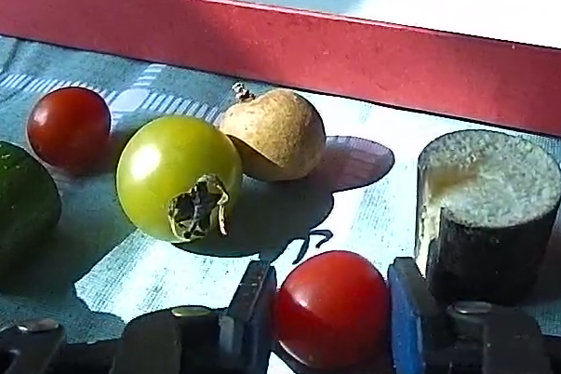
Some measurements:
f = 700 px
[request] Tell which is farther away: the shallow red cardboard tray at pixel (478, 77) or the smooth red cherry tomato at pixel (334, 296).
[reply] The shallow red cardboard tray
[request] Give me the range from the camera to the matte tan pear-shaped fruit at pixel (277, 132). Round it.
[reply] 19 centimetres
[request] how wide would u say the glossy olive-green tomato at pixel (179, 174) is
Round it.
[reply] 3 centimetres
